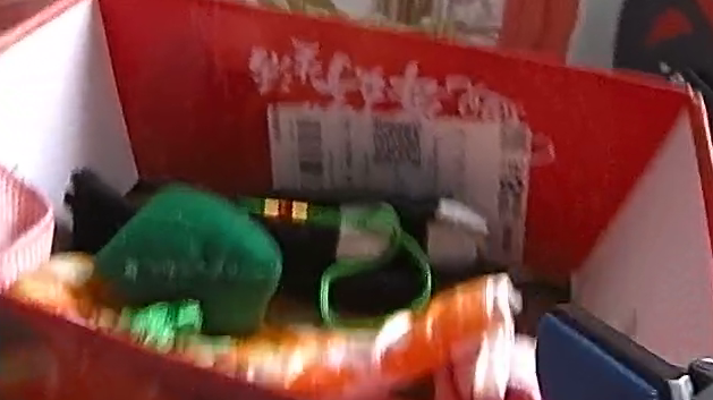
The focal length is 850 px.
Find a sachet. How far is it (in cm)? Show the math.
Pixel: (189, 255)
Edges: (176, 303), (213, 192)
Span in the image = √((213 − 176)² + (303 − 192)²) = 117 px
Physical span ≈ 4.8 cm
Distance from the camera = focal length × physical span ÷ span in the image = 850 × 4.8 ÷ 117 = 34.9 cm
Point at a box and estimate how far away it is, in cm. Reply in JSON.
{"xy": [665, 261], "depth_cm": 29.4}
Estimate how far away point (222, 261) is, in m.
0.326
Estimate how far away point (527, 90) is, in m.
0.373
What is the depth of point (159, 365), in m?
0.205
